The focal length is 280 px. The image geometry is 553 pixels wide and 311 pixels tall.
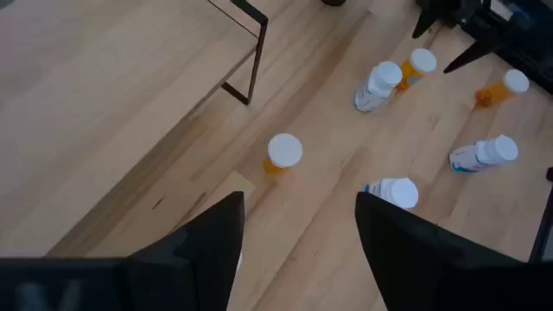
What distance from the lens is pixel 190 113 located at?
0.272 m

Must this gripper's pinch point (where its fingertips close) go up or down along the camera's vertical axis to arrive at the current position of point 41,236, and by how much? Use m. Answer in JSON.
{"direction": "down", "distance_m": 0.042}

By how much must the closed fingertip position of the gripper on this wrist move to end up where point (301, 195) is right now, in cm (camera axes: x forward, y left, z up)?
(30.7, -2.3, -3.7)

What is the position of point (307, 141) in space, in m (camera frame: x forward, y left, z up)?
(0.443, -0.045, 0.026)

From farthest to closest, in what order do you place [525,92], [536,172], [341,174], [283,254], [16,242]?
[525,92] > [536,172] > [341,174] > [283,254] > [16,242]

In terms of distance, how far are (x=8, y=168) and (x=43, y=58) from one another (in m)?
0.104

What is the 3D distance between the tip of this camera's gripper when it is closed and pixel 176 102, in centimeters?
20.4

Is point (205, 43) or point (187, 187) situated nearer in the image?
point (205, 43)

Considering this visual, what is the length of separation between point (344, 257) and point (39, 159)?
369 millimetres

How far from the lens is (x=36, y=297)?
0.034 m

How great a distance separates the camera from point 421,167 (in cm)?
46.9

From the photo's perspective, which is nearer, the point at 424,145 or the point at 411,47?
the point at 424,145

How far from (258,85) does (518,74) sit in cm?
45.1

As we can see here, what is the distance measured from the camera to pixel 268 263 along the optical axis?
0.380 m

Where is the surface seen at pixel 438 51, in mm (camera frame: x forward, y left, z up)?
(554, -320, 213)

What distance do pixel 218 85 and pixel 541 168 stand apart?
610 mm

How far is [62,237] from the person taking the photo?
0.717 ft

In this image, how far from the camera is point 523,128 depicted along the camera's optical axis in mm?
539

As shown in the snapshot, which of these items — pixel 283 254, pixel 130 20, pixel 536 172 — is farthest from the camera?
pixel 536 172

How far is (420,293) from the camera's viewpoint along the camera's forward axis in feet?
0.223

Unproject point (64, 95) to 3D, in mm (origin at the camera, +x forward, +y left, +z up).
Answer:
(248, 192, 56)

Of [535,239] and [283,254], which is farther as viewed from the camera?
[535,239]

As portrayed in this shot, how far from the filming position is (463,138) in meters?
0.504

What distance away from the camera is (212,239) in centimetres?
6.9

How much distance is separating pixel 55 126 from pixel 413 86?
53.3 cm

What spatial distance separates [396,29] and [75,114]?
0.556 meters

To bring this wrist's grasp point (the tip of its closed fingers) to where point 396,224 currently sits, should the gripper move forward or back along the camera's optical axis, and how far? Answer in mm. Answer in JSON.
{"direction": "back", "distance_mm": 32}
